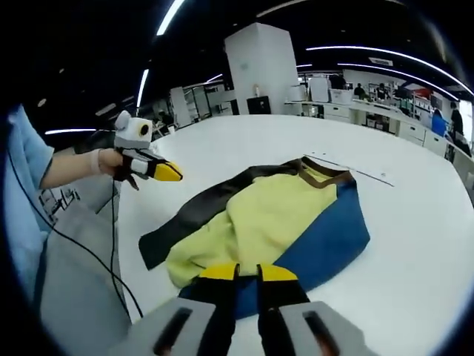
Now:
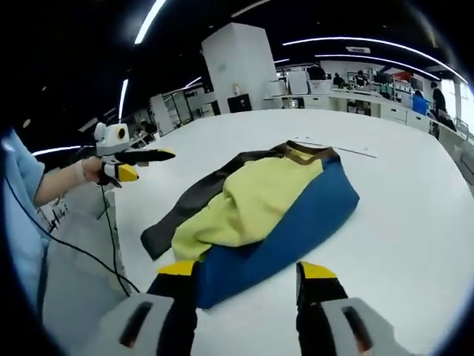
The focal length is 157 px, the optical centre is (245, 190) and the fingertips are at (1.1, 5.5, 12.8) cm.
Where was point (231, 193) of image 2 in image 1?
[232, 218]
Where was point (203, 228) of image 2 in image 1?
[197, 253]
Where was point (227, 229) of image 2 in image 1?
[223, 257]
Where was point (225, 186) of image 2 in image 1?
[228, 207]
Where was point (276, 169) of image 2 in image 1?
[287, 190]
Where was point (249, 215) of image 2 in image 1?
[249, 246]
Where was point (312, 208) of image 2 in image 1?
[319, 243]
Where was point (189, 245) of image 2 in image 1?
[183, 267]
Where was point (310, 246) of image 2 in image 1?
[313, 284]
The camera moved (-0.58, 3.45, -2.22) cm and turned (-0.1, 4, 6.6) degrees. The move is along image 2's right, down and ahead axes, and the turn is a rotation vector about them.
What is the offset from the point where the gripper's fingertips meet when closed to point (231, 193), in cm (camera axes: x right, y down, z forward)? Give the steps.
In image 1: (232, 218)
Lens distortion: small
With the camera's turn undone = (232, 218) rotated by (0.1, -4, -6.6) degrees = (224, 220)
Disparity in y = 220 − 193 = 27 px
Pixels from centre = 220 − 190 = 30 px
Depth = (focal length × move down − pixels from centre × move ahead) ÷ disparity = (157 × 3.45 − 30 × (-2.22)) ÷ 27 = (541.65 − (-66.6)) ÷ 27 = 608.25 ÷ 27 = 22.5 cm
Right of the camera = (x − centre x) × depth ÷ focal length = (231 − 245) × 22.5 ÷ 157 = -2.0 cm
Down from the camera = (y − centre y) × depth ÷ focal length = (193 − 190) × 22.5 ÷ 157 = 0.4 cm
Offset = (right, down, depth) − fingertips = (-2.0, 0.4, 22.5) − (1.1, 5.5, 12.8) = (-3.1, -5.1, 9.7) cm
Would the fingertips close on that exact spot? no
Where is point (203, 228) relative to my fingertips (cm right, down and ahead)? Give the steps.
In image 1: (197, 253)
Lens distortion: too large to triangulate
Estimated depth ≈ 20.2 cm
Right of the camera ≈ -5.7 cm
Down from the camera ≈ 5.2 cm
Offset = (right, down, depth) − fingertips = (-5.7, 5.2, 20.2) − (1.1, 5.5, 12.8) = (-6.8, -0.3, 7.4) cm
Would the fingertips close on that exact spot? no
